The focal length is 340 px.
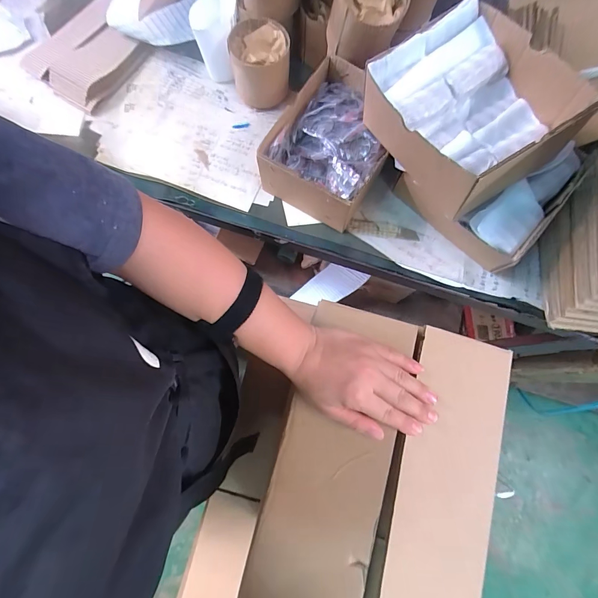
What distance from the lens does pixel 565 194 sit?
1.410 ft

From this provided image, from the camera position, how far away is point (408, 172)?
444mm

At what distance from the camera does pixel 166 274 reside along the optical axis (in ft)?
0.907

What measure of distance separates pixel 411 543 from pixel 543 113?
0.504 metres

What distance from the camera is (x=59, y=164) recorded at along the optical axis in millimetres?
212

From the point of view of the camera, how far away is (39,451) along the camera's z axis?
12.9 cm

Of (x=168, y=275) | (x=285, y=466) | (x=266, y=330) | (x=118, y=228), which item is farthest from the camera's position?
(x=285, y=466)

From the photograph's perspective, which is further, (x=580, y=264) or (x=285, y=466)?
(x=580, y=264)

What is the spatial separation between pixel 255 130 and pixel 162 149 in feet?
0.518

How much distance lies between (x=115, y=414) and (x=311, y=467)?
0.818ft

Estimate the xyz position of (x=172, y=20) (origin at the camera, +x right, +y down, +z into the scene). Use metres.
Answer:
(-0.230, -0.508, 0.604)

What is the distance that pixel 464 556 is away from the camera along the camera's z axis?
35.9 centimetres

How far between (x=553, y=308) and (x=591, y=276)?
0.058 m

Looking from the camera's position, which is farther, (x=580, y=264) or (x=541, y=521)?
(x=541, y=521)

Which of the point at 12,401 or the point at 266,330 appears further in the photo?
the point at 266,330

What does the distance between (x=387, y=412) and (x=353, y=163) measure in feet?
1.098

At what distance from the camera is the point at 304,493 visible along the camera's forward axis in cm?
35.7

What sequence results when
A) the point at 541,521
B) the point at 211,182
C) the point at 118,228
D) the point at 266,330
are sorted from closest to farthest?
the point at 118,228
the point at 266,330
the point at 211,182
the point at 541,521

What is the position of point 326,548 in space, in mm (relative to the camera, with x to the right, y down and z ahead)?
(26, 247, 341)

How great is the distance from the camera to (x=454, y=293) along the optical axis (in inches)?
20.25

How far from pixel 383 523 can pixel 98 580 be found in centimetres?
28.0

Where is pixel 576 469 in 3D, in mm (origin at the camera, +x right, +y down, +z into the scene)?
(915, 561, 1155)

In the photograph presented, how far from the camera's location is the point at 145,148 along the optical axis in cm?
56.3
